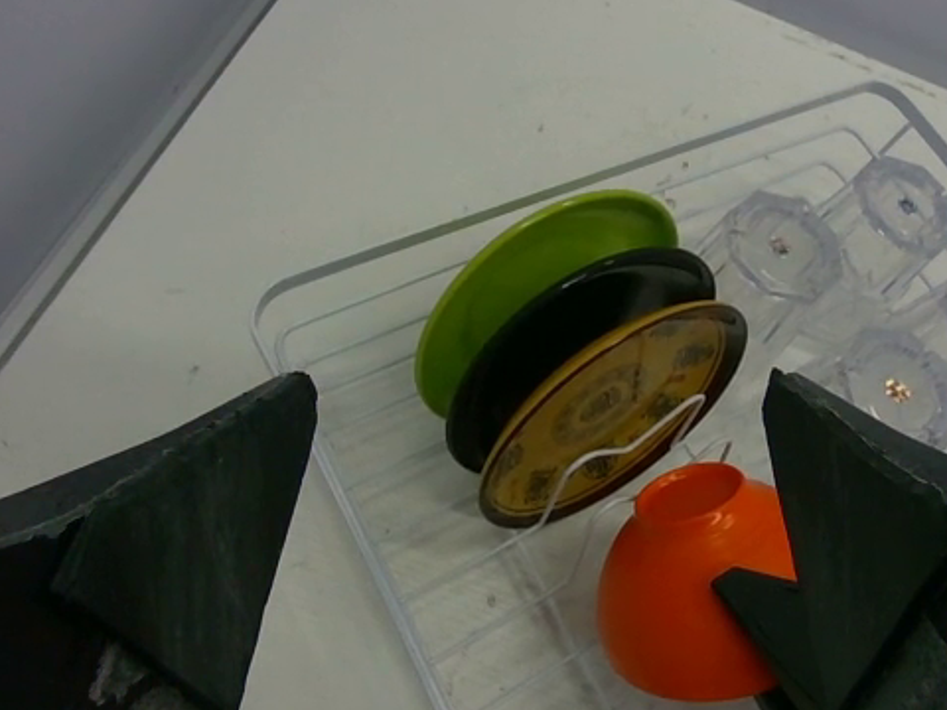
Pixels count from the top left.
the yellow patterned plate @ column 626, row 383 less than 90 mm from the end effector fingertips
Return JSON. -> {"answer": false}
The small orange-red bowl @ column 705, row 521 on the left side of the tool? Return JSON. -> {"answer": false}
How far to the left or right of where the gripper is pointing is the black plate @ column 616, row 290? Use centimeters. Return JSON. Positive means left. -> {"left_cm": -3}
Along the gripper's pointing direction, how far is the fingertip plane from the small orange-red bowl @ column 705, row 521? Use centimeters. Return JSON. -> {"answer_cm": 6}
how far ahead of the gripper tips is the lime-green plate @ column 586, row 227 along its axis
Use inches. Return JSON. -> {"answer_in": 7}
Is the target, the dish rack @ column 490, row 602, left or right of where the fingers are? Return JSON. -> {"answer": "left"}
